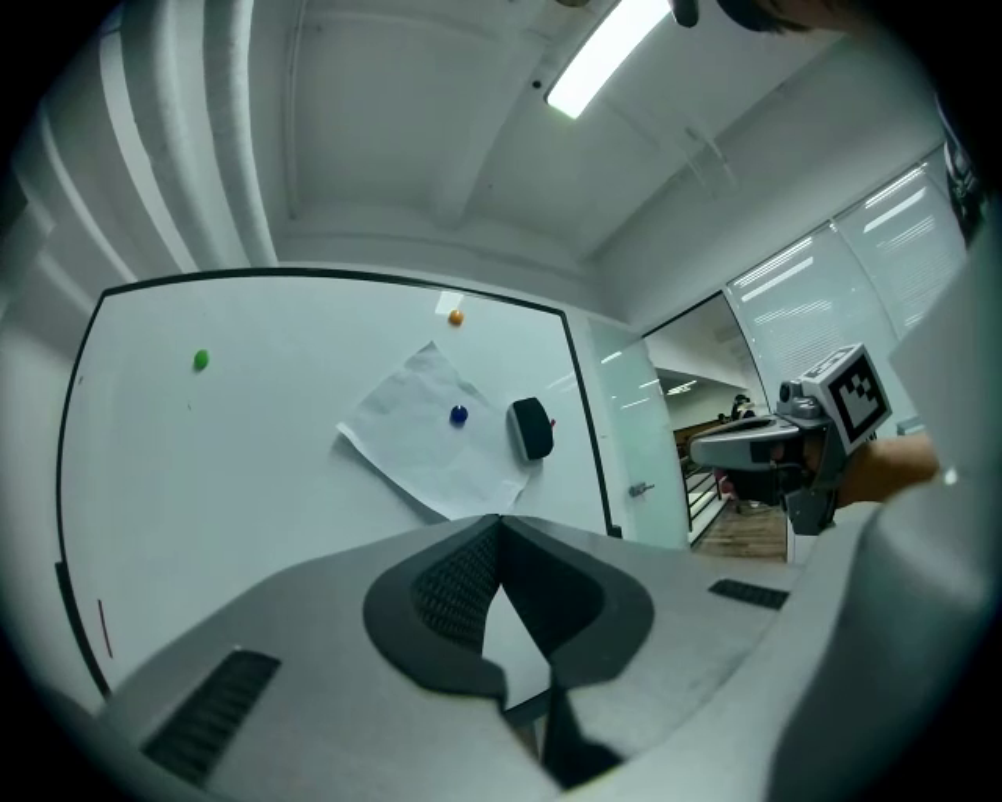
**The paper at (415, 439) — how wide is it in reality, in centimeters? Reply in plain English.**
For the paper at (415, 439), the width is 20.5 centimeters.

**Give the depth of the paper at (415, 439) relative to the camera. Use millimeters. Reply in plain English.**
In camera coordinates, the paper at (415, 439) has a depth of 359 millimeters.

